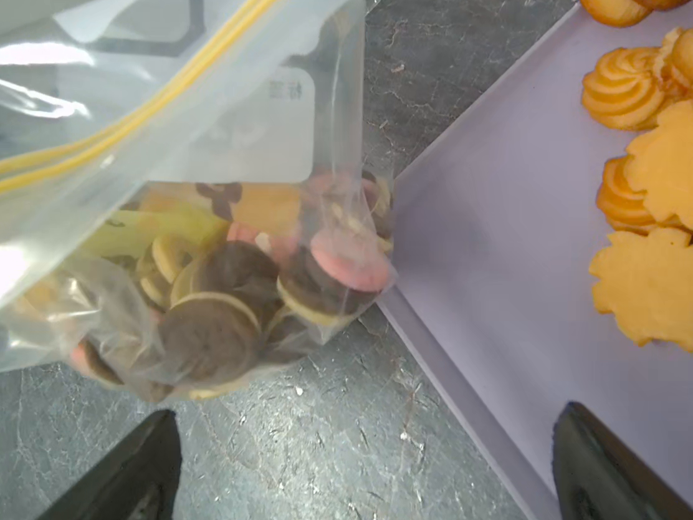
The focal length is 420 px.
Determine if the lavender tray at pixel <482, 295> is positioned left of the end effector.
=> No
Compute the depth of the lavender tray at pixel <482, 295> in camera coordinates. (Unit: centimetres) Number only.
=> 19.5
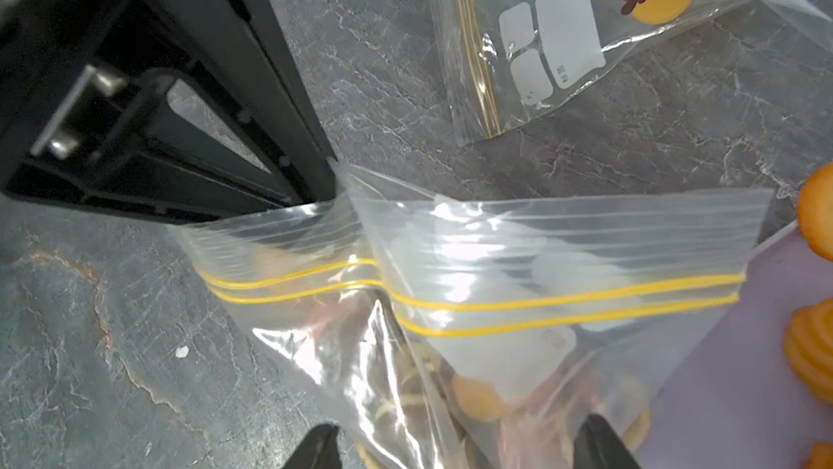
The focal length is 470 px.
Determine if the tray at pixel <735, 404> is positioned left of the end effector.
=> No
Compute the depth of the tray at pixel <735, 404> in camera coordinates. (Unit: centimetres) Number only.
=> 20.0
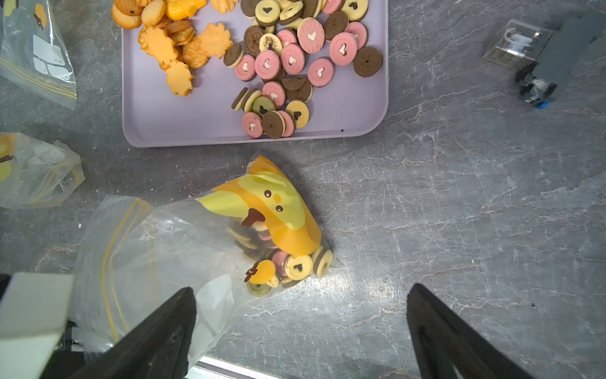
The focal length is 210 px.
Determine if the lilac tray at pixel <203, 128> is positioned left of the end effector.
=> Yes
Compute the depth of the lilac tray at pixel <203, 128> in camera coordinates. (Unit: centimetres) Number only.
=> 30.6
